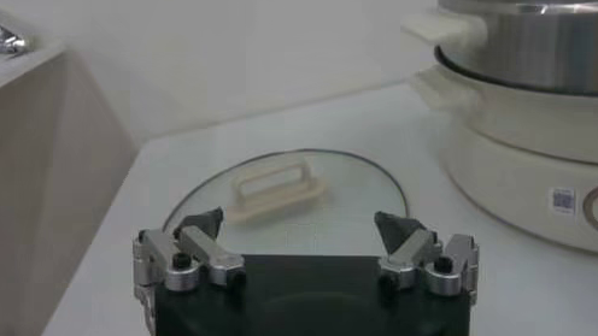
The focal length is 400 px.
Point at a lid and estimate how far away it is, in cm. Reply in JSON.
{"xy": [299, 198], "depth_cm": 43.6}
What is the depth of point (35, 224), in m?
0.785
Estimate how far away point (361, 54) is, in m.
0.691
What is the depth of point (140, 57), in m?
0.666
